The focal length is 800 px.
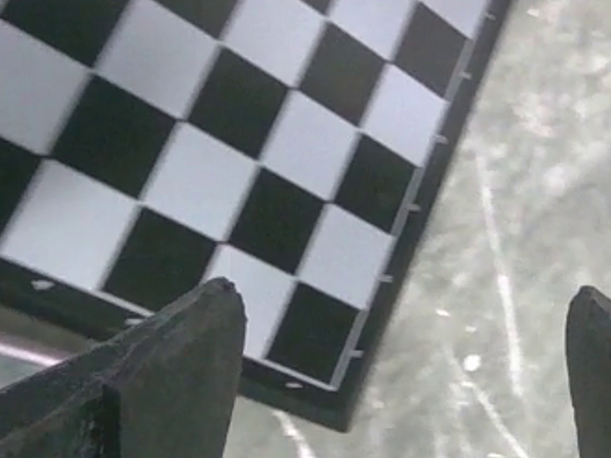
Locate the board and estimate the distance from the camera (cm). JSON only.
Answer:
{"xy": [114, 28], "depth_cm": 27.4}

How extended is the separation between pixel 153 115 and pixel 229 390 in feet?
0.508

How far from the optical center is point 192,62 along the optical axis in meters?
0.285

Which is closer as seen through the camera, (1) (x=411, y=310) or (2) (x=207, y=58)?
(2) (x=207, y=58)

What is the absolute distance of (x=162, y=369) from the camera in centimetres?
10.9

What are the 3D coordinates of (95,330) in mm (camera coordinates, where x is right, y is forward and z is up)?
(-66, 272, -33)

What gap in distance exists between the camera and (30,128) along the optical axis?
26.3 cm

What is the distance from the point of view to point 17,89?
261 mm

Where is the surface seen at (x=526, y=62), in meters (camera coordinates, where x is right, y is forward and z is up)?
(0.107, 0.377, 0.081)

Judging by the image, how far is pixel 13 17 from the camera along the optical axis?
0.855ft

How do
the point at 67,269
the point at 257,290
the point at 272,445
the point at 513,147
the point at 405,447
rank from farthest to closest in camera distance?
the point at 513,147, the point at 405,447, the point at 272,445, the point at 257,290, the point at 67,269

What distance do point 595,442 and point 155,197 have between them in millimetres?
194

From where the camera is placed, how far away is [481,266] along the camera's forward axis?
1.194 ft

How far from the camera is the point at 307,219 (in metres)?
0.306

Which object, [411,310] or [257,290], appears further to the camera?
[411,310]

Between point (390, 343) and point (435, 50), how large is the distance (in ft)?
0.412

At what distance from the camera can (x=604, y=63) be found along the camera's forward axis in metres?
0.402

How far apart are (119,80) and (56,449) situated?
209 millimetres
